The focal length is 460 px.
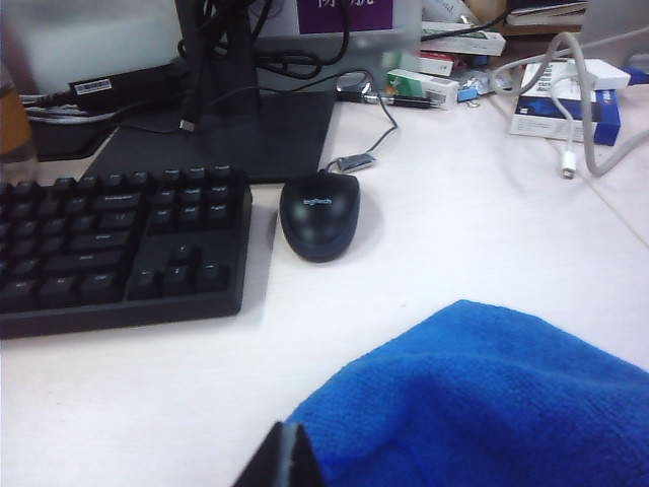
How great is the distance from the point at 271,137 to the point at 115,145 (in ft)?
0.544

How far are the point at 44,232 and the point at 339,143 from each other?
285 mm

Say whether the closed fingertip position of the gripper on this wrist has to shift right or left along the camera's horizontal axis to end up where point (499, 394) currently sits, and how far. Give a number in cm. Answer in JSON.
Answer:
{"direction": "right", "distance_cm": 6.8}

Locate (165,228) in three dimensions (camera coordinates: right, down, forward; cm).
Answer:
(-11.6, -1.1, 31.8)

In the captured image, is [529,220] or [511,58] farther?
[511,58]

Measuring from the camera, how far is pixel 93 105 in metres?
0.549

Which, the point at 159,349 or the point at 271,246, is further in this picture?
the point at 271,246

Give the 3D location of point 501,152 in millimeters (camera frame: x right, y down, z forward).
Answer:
(164, -90, 450)

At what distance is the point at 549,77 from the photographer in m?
0.540

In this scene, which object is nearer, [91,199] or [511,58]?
[91,199]

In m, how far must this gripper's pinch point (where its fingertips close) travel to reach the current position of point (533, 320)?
0.176

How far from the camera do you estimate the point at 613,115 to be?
45.2 centimetres

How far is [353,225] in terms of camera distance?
33.5 cm

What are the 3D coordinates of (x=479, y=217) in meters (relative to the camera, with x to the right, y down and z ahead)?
(0.115, -0.021, 0.365)

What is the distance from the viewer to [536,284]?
0.987 feet

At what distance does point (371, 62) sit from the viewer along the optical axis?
0.586 metres

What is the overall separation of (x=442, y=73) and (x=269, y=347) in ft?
1.532

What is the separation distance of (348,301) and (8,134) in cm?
33.9

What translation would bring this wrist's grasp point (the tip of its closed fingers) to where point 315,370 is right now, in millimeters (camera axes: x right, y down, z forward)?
(0, 32, 162)

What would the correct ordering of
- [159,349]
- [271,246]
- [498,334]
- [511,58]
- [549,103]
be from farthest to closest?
1. [511,58]
2. [549,103]
3. [271,246]
4. [159,349]
5. [498,334]

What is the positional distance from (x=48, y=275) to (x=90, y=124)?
13.37 inches

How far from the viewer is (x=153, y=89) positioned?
54.8cm

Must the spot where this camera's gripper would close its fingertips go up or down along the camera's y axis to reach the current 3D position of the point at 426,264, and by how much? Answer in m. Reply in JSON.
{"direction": "up", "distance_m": 0.024}

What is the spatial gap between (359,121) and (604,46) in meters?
0.330

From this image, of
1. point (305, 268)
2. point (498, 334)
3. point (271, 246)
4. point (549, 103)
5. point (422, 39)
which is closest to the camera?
point (498, 334)

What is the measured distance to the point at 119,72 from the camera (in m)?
0.593

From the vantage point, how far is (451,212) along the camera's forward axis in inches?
14.70
